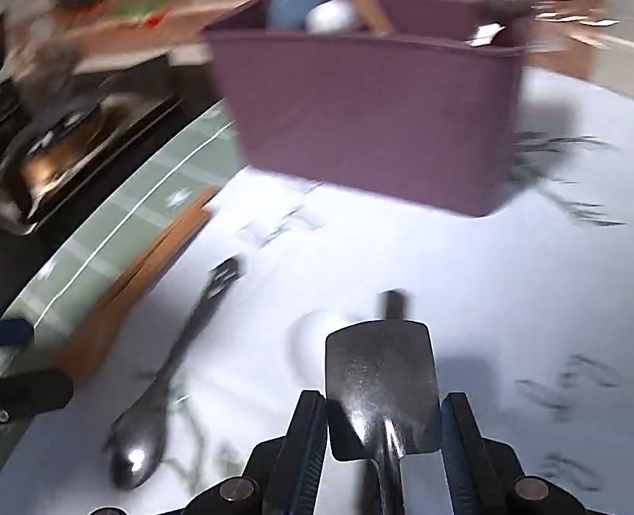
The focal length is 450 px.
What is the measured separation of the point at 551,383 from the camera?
167 millimetres

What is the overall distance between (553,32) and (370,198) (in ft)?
0.856

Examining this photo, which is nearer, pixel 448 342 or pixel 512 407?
pixel 512 407

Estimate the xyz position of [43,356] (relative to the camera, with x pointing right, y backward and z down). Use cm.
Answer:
(-16.4, -22.4, 5.3)

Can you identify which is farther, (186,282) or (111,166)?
(111,166)

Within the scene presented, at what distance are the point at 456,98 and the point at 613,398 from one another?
0.155 meters

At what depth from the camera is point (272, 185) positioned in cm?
29.4

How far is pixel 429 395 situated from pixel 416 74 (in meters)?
0.145

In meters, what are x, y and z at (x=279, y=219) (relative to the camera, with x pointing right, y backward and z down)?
(-0.023, -0.270, -0.023)

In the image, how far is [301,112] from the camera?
0.247 meters

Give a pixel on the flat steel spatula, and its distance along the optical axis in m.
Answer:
(379,382), 0.129 m

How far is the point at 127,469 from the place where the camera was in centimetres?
17.2

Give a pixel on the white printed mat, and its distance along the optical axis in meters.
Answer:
[576, 264], 0.209 meters

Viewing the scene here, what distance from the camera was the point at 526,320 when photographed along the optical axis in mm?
192

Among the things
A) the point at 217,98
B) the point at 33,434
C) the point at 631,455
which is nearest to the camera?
the point at 631,455

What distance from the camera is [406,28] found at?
250 mm

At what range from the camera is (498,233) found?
23.3 centimetres

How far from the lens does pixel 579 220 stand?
230 millimetres

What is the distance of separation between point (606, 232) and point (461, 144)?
103 millimetres
